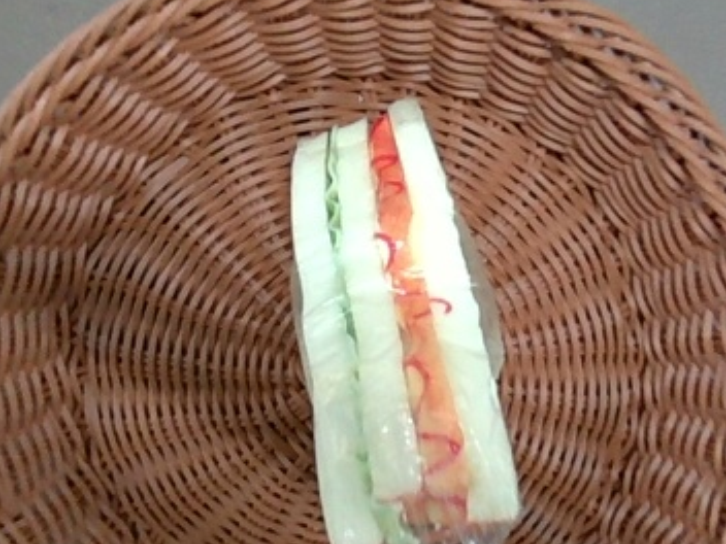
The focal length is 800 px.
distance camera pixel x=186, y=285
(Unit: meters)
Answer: ~0.303 m.
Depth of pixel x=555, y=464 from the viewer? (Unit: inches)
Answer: ~11.8 in.
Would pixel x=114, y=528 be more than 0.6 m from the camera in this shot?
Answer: No.
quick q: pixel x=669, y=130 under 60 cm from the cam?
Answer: Yes.
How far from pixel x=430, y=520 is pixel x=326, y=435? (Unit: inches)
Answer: ~1.3 in.
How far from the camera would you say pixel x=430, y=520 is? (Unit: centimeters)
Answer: ~18.6 cm.
